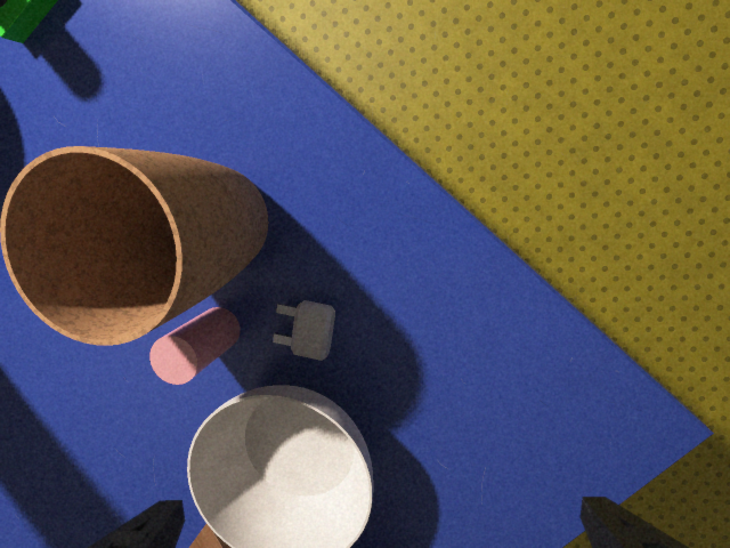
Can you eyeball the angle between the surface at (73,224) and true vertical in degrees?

2 degrees

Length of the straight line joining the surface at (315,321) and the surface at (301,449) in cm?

10.6 cm

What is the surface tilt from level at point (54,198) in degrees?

89 degrees

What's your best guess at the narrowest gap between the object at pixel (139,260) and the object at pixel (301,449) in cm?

6.9 cm

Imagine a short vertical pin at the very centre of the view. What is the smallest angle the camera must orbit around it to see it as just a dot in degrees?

16 degrees

